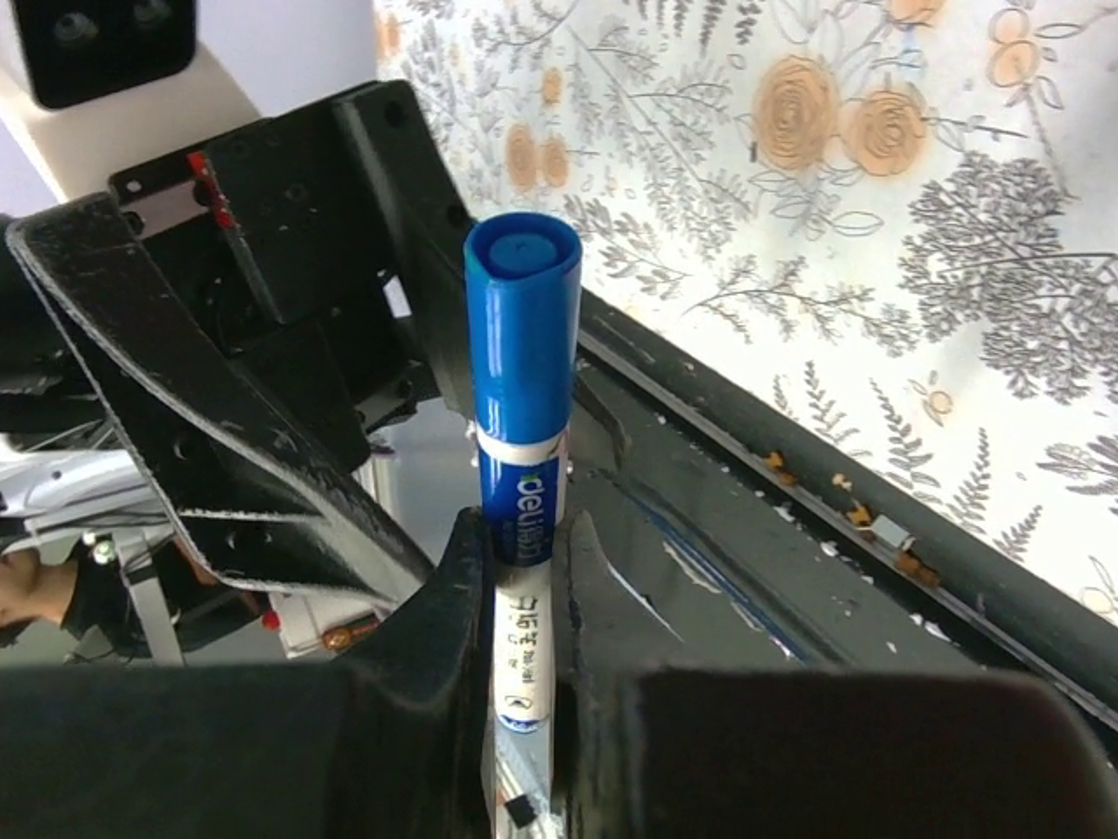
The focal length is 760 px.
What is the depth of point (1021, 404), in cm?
22.7
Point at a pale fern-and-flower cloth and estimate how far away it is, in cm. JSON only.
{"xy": [912, 200], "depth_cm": 24.2}
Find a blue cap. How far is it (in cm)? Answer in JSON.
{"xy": [521, 249], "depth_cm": 9.3}
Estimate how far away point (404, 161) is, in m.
0.207
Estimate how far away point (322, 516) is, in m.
0.173
